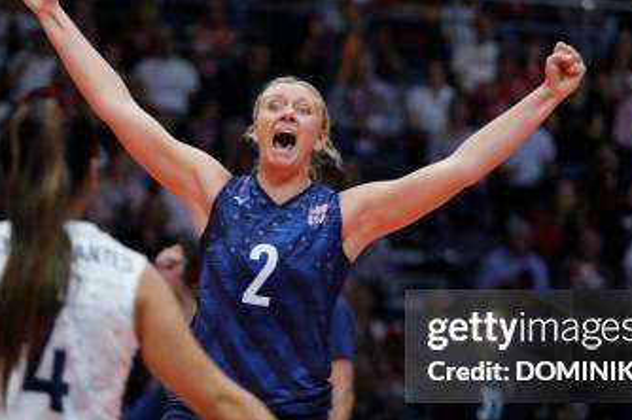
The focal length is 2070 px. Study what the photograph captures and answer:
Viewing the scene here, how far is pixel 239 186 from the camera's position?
7124 mm

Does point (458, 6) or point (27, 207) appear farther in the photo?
point (458, 6)

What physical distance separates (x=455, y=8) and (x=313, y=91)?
36.2 ft

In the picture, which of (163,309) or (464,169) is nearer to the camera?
(163,309)

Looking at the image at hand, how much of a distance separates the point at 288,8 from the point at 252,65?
3.17ft

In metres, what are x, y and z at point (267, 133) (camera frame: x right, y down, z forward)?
(-0.17, -0.26, 7.12)

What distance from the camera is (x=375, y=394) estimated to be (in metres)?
14.2

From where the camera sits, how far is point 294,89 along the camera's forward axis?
23.7 ft

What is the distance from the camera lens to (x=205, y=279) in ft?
22.7

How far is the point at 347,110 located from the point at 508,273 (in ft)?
7.13

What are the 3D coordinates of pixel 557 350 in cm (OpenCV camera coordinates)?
(141, 82, 1212)

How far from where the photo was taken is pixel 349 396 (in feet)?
33.4

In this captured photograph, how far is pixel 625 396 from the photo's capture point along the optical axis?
12.6 m

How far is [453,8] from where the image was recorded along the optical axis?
18172 mm

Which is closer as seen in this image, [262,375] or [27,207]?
[27,207]

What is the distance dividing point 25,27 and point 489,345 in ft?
19.7

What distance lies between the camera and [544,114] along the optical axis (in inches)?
284

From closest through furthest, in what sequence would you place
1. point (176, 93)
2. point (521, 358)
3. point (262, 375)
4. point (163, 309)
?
point (163, 309) → point (262, 375) → point (521, 358) → point (176, 93)

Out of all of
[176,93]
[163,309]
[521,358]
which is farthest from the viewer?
[176,93]

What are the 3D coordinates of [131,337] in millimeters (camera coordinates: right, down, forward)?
(-397, 275, 4457)

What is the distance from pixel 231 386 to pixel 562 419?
10.2 metres

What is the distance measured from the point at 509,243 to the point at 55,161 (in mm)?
12005

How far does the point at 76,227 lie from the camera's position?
4.57 m
